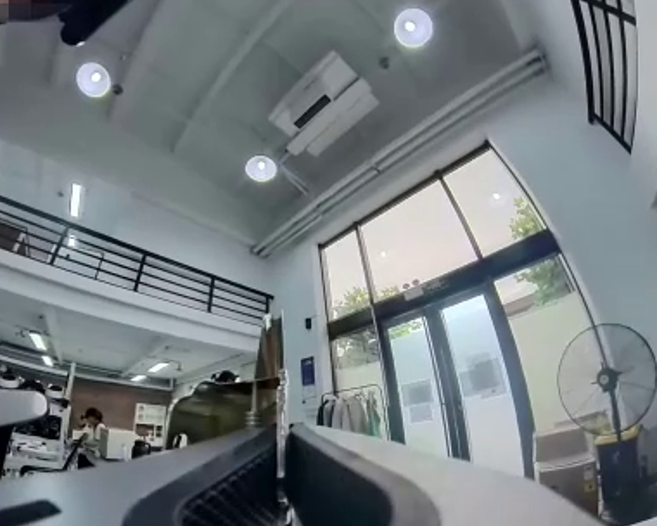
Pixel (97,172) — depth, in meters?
around 3.410 meters
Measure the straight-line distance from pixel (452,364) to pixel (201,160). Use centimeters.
around 558.2 centimeters
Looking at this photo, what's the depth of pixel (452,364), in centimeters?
around 292.7 centimeters
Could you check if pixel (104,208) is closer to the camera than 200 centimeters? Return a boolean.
false
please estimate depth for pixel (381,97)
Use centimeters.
around 420.2 centimeters
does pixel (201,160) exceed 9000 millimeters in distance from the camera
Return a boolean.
false
